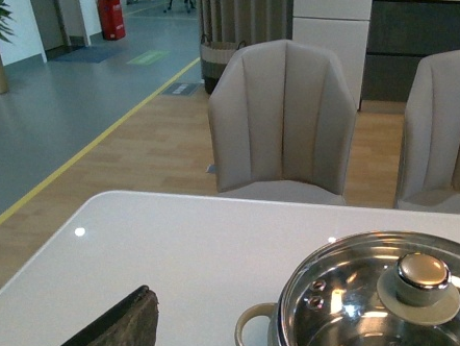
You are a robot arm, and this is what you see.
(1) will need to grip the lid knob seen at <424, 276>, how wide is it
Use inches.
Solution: 2.3
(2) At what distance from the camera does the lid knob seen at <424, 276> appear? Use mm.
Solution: 325
